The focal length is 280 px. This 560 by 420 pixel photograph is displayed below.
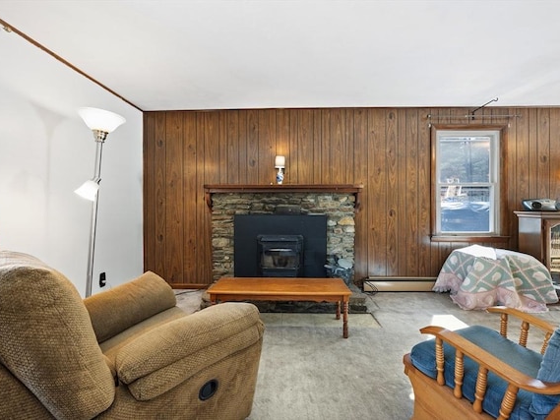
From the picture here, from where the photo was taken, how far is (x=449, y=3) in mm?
1750

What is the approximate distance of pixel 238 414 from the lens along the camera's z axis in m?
1.34

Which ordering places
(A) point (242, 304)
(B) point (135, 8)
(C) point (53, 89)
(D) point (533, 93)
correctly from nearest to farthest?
(A) point (242, 304), (B) point (135, 8), (C) point (53, 89), (D) point (533, 93)

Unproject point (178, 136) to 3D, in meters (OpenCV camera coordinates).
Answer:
(-1.33, -0.97, 3.67)

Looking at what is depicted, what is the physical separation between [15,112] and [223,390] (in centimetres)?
227

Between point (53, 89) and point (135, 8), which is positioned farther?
point (53, 89)

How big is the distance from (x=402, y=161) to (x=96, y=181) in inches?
132

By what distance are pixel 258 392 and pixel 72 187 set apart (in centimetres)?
226

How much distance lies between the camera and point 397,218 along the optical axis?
144 inches

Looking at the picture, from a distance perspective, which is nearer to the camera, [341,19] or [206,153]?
[341,19]

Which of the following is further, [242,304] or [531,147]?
[531,147]

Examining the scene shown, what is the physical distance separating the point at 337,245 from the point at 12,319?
10.2ft

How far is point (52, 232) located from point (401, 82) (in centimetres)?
345

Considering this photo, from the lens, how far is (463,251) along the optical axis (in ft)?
11.0

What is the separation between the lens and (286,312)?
297 centimetres

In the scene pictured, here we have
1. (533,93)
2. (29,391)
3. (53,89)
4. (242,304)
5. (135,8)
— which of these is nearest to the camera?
(29,391)

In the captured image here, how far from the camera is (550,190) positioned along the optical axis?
3.65 meters

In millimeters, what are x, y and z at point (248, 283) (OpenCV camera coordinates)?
(-295, 690, 2629)

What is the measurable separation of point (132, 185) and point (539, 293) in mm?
4685

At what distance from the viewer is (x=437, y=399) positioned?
1.28 meters

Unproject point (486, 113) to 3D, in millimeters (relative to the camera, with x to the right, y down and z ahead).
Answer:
(2636, -1231, 3627)

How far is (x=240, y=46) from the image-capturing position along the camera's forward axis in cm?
219

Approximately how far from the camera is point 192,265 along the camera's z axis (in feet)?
12.1
